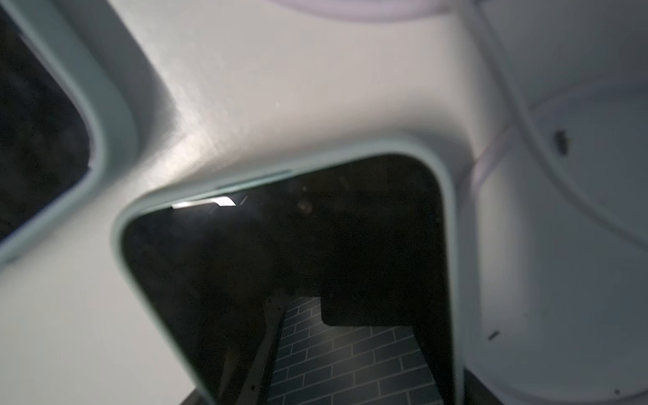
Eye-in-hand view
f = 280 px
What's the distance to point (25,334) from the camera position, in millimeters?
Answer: about 90 mm
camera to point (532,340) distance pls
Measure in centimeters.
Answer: about 8.9 cm
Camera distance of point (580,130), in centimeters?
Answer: about 6.6 cm
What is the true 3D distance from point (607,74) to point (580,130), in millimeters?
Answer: about 11 mm
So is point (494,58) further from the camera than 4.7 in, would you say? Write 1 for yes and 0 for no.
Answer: 0
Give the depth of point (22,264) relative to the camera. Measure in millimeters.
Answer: about 81 mm
